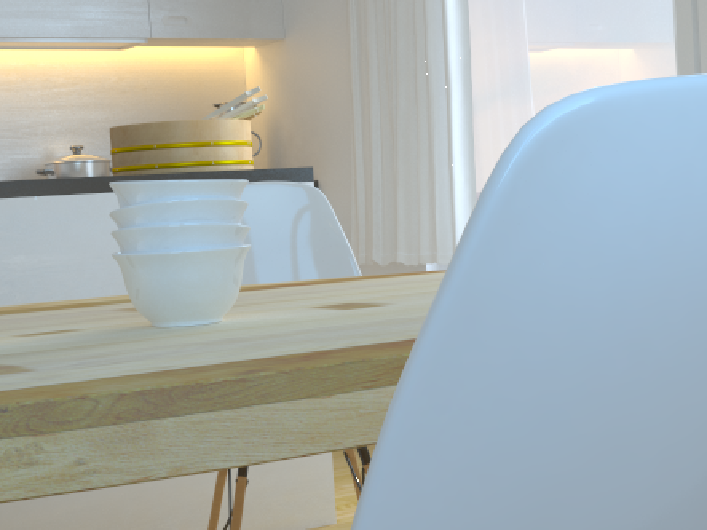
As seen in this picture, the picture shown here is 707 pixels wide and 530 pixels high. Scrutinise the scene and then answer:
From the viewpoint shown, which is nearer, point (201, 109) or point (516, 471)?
point (516, 471)

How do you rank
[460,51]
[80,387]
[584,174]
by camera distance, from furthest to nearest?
[460,51]
[80,387]
[584,174]

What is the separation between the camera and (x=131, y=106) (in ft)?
19.7

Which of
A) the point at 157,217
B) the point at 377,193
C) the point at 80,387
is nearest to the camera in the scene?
the point at 80,387

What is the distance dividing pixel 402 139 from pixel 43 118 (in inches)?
65.4

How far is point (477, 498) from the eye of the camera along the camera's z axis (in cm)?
70

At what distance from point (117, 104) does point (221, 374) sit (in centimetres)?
505

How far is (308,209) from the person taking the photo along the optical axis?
2790 millimetres

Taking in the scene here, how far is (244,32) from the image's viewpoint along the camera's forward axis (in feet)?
19.2

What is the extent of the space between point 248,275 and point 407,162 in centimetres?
230

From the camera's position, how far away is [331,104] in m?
5.65

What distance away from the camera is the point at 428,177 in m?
4.90

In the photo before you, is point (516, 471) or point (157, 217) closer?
point (516, 471)

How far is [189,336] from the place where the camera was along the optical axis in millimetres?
1404

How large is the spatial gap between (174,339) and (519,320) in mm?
745

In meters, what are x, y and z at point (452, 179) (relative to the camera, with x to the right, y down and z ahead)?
(0.34, -0.29, 4.80)

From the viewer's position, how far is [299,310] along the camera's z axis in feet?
5.42

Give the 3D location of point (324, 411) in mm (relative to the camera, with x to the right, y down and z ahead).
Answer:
(-22, 111, 1073)

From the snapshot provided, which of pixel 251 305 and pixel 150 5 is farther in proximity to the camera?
pixel 150 5

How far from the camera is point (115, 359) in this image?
1.21m

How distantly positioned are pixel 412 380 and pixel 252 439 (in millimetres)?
387

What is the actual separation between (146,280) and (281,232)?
4.20ft

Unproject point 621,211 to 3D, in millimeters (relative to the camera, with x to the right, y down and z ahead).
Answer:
(131, -26, 687)
